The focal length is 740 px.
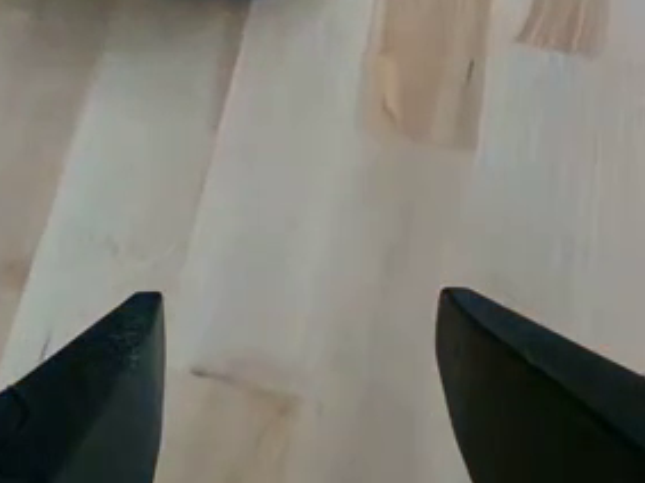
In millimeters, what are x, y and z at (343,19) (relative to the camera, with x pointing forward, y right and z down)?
(268, 7, -81)

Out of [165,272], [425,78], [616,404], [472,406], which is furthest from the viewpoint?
[425,78]

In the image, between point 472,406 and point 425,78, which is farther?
point 425,78

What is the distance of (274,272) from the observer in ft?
0.77

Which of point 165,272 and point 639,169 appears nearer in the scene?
point 165,272

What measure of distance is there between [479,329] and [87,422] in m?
0.05

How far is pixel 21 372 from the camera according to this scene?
0.702 ft

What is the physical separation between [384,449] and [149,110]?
132mm

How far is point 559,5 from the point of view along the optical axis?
0.28 metres

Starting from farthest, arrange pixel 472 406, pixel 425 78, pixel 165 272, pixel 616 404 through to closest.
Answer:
pixel 425 78 > pixel 165 272 > pixel 472 406 > pixel 616 404

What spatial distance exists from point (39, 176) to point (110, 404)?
0.584 ft

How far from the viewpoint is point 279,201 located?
243mm

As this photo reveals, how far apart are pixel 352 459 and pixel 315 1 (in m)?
0.16

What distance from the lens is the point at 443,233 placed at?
0.815 feet

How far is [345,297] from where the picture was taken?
237 mm

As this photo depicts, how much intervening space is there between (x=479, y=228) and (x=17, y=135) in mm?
156

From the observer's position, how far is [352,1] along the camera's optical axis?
27.1 cm

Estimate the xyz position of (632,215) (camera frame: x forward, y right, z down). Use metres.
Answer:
(0.261, 0.103, -0.009)

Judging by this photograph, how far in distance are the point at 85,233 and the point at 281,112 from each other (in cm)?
7.7

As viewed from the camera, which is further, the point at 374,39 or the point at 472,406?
the point at 374,39

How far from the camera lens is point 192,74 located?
25.2 centimetres

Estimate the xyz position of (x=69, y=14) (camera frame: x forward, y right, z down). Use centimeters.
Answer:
(25.2, -9.0, -8.0)

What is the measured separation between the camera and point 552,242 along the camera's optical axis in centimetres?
25.3
